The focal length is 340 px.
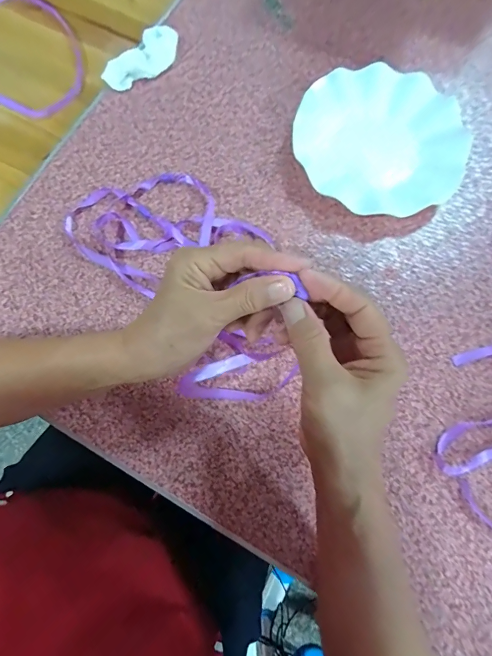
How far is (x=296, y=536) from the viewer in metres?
0.297

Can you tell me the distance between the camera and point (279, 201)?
374 mm

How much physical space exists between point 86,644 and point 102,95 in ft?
1.670

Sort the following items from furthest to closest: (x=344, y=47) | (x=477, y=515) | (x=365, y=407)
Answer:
(x=344, y=47)
(x=477, y=515)
(x=365, y=407)

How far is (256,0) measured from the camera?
43.2cm

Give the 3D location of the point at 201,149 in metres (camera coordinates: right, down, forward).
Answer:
(-0.051, -0.204, 0.389)

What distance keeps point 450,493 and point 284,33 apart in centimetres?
54.3

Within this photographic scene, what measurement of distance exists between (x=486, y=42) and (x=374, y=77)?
167 mm

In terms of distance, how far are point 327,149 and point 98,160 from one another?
25.6 cm

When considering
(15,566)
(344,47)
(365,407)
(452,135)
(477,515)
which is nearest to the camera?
(365,407)

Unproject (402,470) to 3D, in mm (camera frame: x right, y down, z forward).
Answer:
(143, 130, 311)

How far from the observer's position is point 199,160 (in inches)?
15.13

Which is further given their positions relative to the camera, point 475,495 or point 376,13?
point 376,13

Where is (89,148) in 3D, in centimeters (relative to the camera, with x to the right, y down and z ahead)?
(-17.8, -20.5, 38.7)

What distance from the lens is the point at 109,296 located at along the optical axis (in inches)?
13.74

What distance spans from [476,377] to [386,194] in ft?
0.676

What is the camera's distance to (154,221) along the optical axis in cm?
36.8

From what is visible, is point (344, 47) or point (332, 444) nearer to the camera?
point (332, 444)

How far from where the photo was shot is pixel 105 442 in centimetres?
31.7

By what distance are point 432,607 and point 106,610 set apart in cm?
25.9

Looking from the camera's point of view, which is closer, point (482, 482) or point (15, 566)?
point (15, 566)

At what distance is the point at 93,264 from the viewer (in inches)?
14.06

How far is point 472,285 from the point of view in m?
0.353
